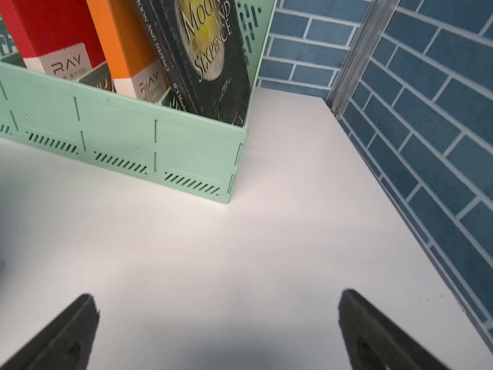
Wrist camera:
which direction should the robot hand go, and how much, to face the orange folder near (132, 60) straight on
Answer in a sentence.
Lining up the fingers on the orange folder near (132, 60) means moving them 7.6 cm left and 6.1 cm up.
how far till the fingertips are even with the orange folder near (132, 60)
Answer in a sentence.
The fingertips would draw even with the orange folder near (132, 60) after a forward move of 18.3 cm.
